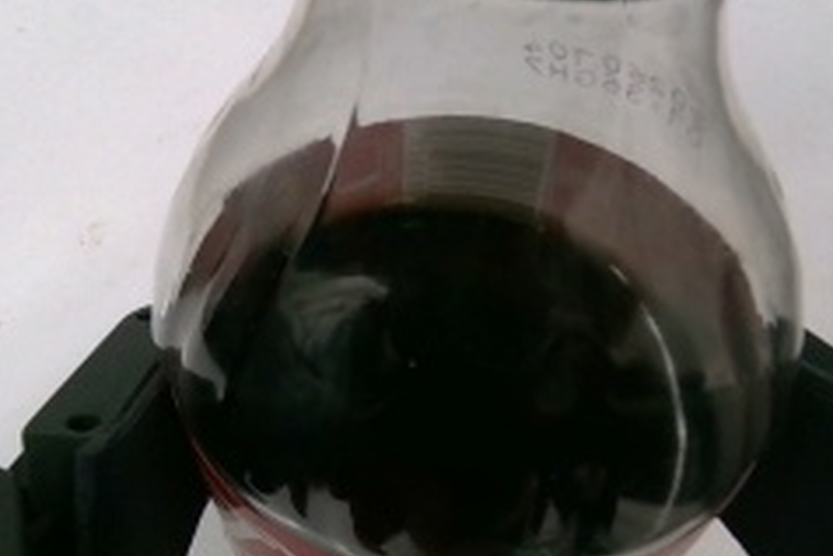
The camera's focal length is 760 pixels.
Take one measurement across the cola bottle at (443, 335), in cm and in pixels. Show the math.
Actual size ≈ 6.8 cm
Endpoints: (159, 335), (799, 335)
Apparent size = 799 - 159 = 640 px
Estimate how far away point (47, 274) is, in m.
0.226
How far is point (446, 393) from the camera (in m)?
0.066
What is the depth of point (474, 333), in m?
0.065
